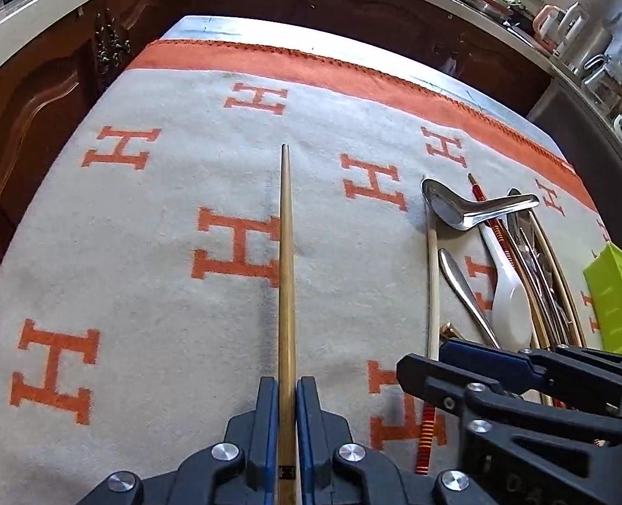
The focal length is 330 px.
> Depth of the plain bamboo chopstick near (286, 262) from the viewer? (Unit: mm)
Roughly 149 millimeters.
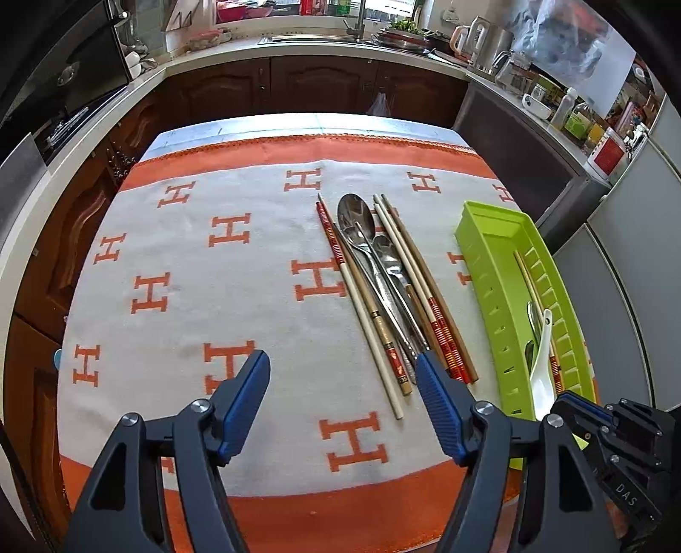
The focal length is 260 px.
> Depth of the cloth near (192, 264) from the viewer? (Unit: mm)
Roughly 236 millimeters.
